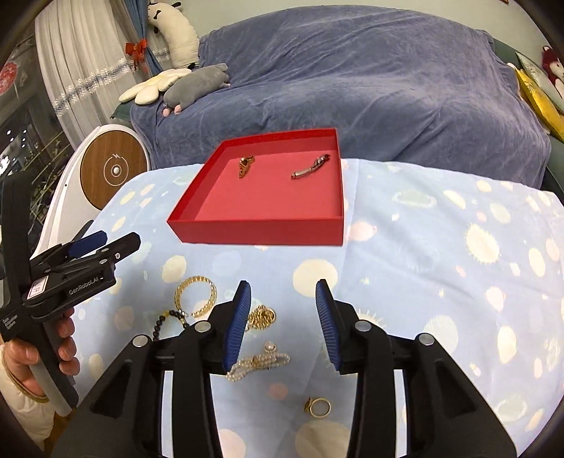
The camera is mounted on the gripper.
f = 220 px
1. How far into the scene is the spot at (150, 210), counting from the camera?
It's roughly 16 inches from the lens.
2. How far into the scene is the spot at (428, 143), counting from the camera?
It's roughly 25 inches from the lens.
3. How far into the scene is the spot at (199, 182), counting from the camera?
It's roughly 14 inches from the lens.
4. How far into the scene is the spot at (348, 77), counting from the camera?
It's roughly 31 inches from the lens.
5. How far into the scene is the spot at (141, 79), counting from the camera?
It's roughly 44 inches from the lens.
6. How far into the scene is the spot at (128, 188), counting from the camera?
It's roughly 20 inches from the lens.
